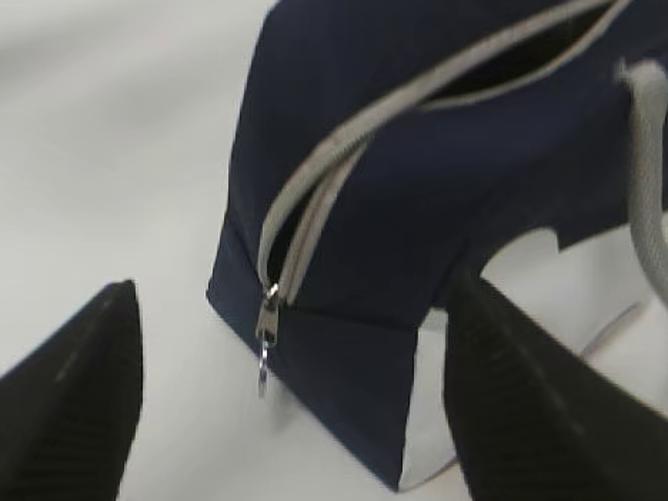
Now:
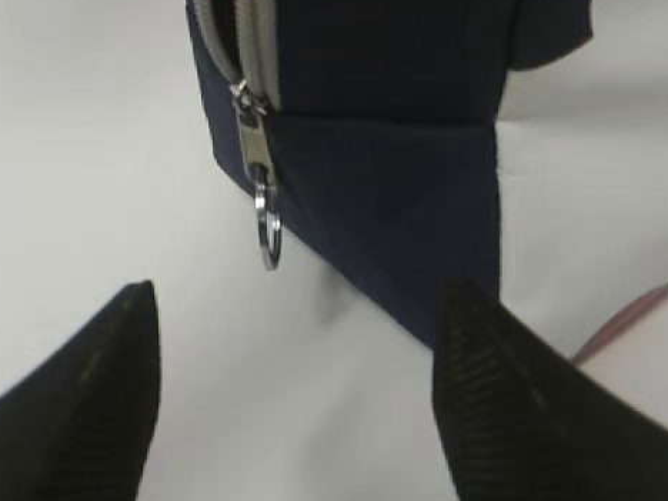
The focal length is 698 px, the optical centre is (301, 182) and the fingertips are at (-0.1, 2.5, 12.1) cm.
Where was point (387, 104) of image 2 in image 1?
[357, 313]
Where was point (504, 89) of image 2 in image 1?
[426, 314]
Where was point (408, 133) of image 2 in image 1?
[367, 329]
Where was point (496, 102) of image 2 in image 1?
[421, 320]
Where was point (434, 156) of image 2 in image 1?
[379, 343]
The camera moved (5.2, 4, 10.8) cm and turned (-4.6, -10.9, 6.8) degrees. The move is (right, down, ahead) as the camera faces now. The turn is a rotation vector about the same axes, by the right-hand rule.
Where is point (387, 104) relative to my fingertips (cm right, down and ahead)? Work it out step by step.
Match in image 1: (357, 313)
Lens distortion: small
Without the rotation = (357, 313) rotated by (4.6, 10.9, -6.8) degrees = (505, 244)
Parallax in y = 244 − 104 = 140 px
Pixels from centre = 244 − 182 = 62 px
Depth = (focal length × move down − pixels from centre × move ahead) ÷ parallax = (698 × 4 − 62 × 10.8) ÷ 140 = (2792 − 669.6) ÷ 140 = 2122.4 ÷ 140 = 15.2 cm
Right of the camera = (x − centre x) × depth ÷ focal length = (387 − 301) × 15.2 ÷ 698 = 1.9 cm
Down from the camera = (y − centre y) × depth ÷ focal length = (104 − 182) × 15.2 ÷ 698 = -1.7 cm
From the fingertips = (right, down, depth) − fingertips = (1.9, -1.7, 15.2) − (-0.1, 2.5, 12.1) = (2.0, -4.2, 3.1) cm
Would the fingertips close on that exact spot? no
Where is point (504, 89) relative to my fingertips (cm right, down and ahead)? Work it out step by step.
Match in image 1: (426, 314)
Lens distortion: small
Without the rotation = (426, 314) rotated by (4.6, 10.9, -6.8) degrees = (580, 238)
Parallax in y = 238 − 89 = 149 px
Pixels from centre = 238 − 182 = 56 px
Depth = (focal length × move down − pixels from centre × move ahead) ÷ parallax = (698 × 4 − 56 × 10.8) ÷ 149 = (2792 − 604.8) ÷ 149 = 2187.2 ÷ 149 = 14.7 cm
Right of the camera = (x − centre x) × depth ÷ focal length = (504 − 301) × 14.7 ÷ 698 = 4.3 cm
Down from the camera = (y − centre y) × depth ÷ focal length = (89 − 182) × 14.7 ÷ 698 = -2.0 cm
From the fingertips = (right, down, depth) − fingertips = (4.3, -2.0, 14.7) − (-0.1, 2.5, 12.1) = (4.4, -4.5, 2.6) cm
Would the fingertips close on that exact spot? no
